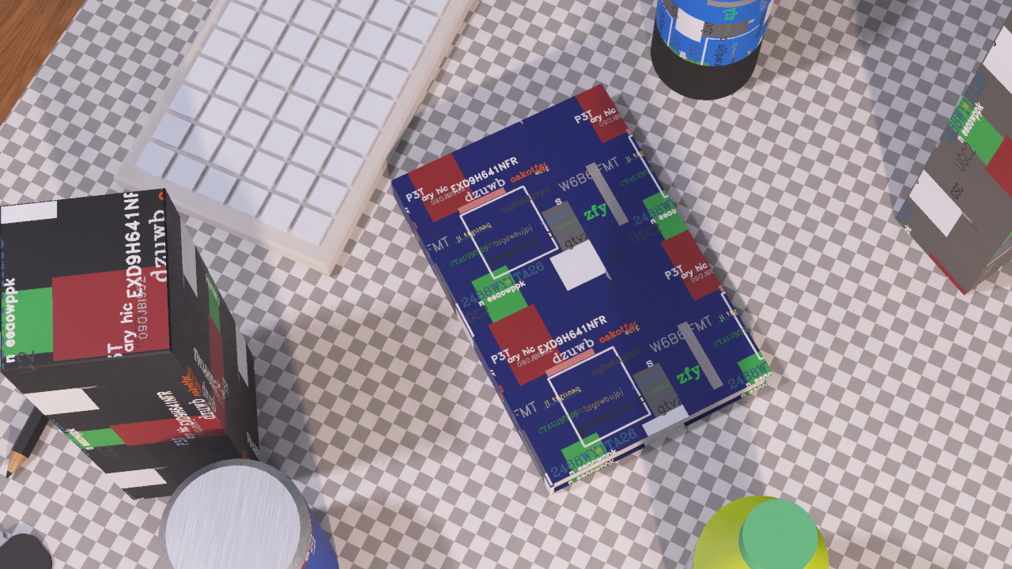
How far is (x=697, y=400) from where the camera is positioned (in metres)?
0.809

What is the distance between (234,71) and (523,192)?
17.6cm

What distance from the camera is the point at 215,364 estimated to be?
712mm

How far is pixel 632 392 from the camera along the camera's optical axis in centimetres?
81.1

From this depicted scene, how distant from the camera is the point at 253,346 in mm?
844

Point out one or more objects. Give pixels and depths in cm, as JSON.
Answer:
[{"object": "book", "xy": [579, 287], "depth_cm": 83.1}]

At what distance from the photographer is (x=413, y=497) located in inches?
32.08

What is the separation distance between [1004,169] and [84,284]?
413mm

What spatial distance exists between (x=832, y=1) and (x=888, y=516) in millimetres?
297

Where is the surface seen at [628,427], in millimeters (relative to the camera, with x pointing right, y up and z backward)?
(62, -72, -804)

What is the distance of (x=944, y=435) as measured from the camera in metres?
0.822

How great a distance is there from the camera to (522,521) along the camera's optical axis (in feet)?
2.657

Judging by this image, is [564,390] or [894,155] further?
[894,155]

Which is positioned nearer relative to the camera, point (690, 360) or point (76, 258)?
point (76, 258)

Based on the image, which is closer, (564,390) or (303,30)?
(564,390)

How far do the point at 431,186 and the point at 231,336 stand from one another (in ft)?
0.478

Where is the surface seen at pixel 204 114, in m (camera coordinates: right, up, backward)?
(-0.165, 0.093, -0.873)

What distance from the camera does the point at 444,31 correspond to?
89.3 centimetres
